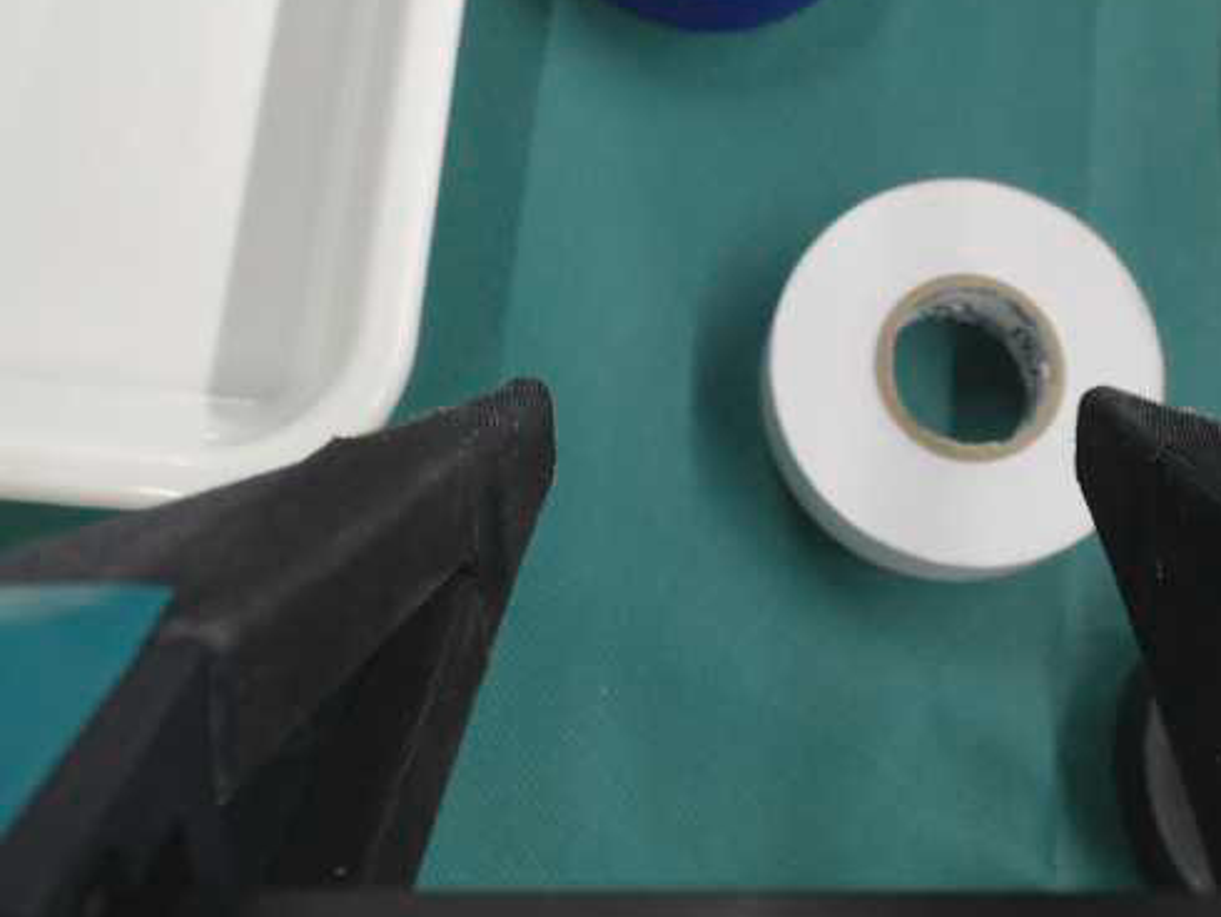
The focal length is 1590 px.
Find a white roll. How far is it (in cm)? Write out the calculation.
Position in the image: (978, 252)
Endpoints: (862, 554), (1044, 203)
Size in pixels = √((1044 - 862)² + (554 - 203)²) = 395 px
Real size ≈ 7.7 cm
Depth = focal length × real size / size in pixels = 1590 × 7.7 / 395 = 31.0 cm
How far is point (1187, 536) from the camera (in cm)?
13.1
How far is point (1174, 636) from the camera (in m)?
0.139
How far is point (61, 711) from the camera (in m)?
0.090
